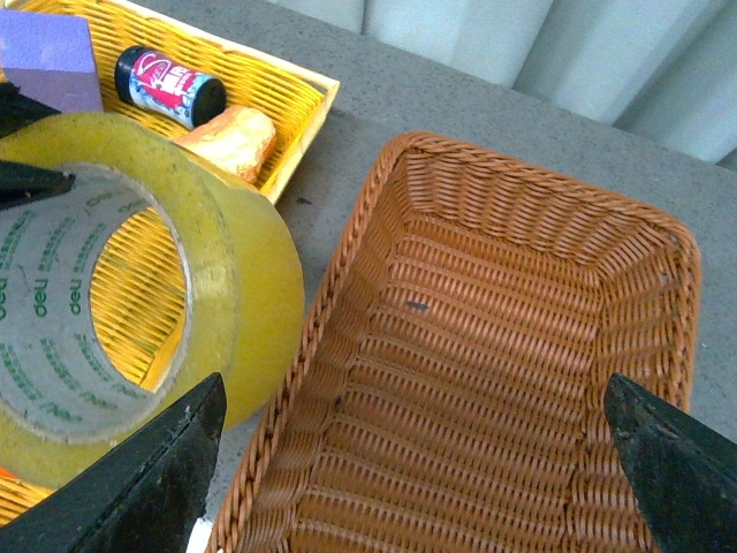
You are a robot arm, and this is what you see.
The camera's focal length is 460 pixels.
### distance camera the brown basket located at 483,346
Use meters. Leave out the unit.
0.34

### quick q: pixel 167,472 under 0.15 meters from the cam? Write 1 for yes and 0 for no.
1

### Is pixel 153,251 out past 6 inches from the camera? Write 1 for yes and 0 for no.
1

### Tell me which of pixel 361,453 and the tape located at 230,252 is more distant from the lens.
pixel 361,453

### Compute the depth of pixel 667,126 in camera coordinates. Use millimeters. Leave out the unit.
461

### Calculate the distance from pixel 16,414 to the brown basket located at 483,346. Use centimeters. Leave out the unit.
28

